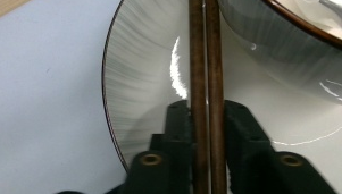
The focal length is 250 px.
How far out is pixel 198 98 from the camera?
0.301ft

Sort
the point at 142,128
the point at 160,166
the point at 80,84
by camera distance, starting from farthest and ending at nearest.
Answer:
the point at 80,84, the point at 142,128, the point at 160,166

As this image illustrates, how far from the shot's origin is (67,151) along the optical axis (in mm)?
129

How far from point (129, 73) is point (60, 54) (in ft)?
0.189

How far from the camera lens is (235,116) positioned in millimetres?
84

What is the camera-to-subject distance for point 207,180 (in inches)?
3.19

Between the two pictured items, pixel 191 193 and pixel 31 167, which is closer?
pixel 191 193

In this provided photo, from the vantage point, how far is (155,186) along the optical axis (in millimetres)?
57

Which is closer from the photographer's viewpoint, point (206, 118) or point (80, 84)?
point (206, 118)

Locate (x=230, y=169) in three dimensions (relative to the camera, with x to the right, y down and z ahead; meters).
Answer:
(0.020, 0.024, 0.080)

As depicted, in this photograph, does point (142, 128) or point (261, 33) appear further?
point (142, 128)

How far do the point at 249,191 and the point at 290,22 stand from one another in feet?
0.157

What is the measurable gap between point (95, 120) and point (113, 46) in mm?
43

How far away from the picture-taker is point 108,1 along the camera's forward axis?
0.522 feet

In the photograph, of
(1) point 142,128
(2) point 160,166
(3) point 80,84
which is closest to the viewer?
(2) point 160,166

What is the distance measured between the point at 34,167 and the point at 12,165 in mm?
13

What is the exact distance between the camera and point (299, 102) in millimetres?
119

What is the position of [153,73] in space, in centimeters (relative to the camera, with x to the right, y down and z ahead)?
(-0.8, -1.2, 12.7)

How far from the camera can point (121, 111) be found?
10.6 centimetres

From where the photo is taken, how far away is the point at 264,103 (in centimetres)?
12.1

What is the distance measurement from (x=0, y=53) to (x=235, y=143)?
15.1 cm

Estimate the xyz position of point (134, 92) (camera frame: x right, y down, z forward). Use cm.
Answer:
(-1.7, -0.2, 11.7)

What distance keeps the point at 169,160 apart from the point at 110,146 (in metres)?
0.066
